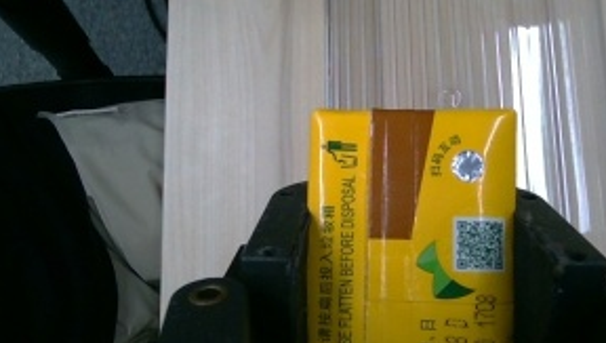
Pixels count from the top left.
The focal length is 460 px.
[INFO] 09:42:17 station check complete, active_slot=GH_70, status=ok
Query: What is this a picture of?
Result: It shows a yellow printed carton held between the black jaws of a gripper above a light wood-grain surface.
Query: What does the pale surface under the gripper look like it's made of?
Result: Light wood or wood-look laminate
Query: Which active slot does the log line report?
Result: The active slot in the log is GH_70.
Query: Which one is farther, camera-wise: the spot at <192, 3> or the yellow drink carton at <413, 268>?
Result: The spot at <192, 3>.
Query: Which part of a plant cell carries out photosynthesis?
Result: The chloroplast
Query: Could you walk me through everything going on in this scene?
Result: A black gripper holds a yellow carton with a brown panel, a QR code and printed text over a pale wood-grain surface. A clear, shiny ridged sheet or panel lies behind it. On the left, there is dark material beside some beige fabric, with a bit of grey carpet in the top corner.
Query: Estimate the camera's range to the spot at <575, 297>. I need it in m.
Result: 0.059 m.
